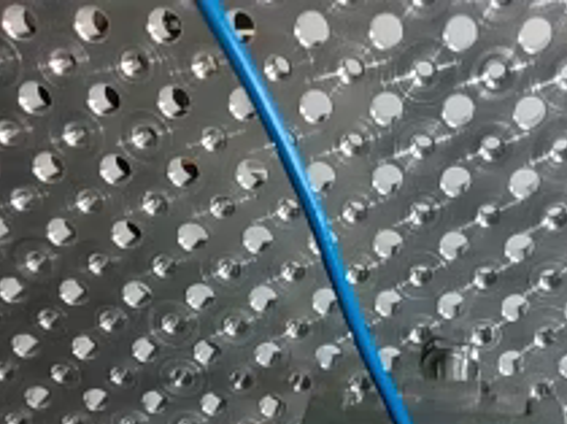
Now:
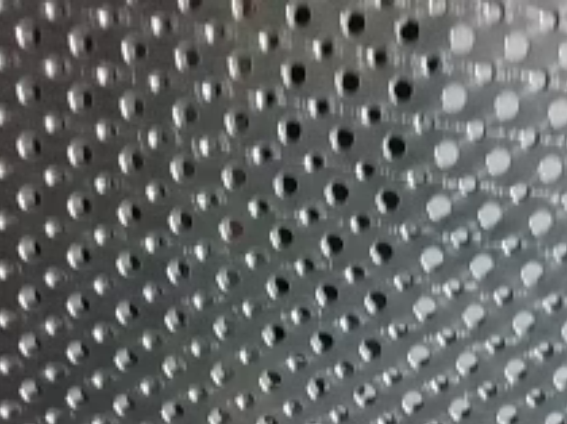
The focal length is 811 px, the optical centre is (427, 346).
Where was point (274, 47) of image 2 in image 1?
out of view
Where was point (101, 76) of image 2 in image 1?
out of view
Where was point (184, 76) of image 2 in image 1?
out of view
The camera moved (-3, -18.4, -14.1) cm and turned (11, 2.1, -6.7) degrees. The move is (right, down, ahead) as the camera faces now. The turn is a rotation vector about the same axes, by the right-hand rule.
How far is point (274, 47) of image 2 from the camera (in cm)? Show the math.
Match in image 1: out of view, so can't triangulate
Estimated depth ≈ 30.0 cm
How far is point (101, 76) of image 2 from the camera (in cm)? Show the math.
Match in image 1: out of view, so can't triangulate
Estimated depth ≈ 30.7 cm
